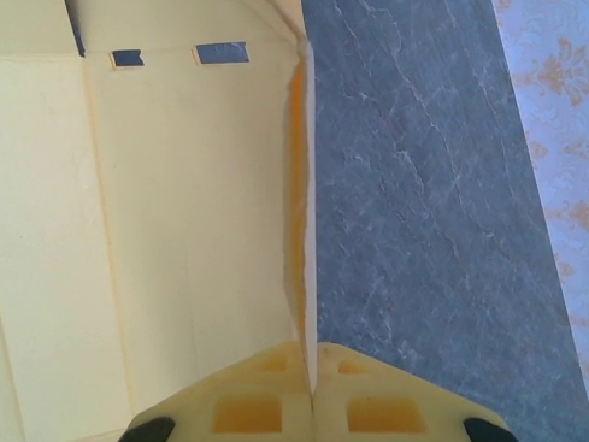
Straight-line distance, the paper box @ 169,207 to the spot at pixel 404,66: 191 millimeters.
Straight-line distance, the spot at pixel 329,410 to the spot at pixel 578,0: 398 millimeters.
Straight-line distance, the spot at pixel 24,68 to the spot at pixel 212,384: 155 millimeters.
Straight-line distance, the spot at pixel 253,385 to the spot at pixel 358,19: 257 millimeters.
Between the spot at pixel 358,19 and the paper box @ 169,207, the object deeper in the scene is the spot at pixel 358,19.
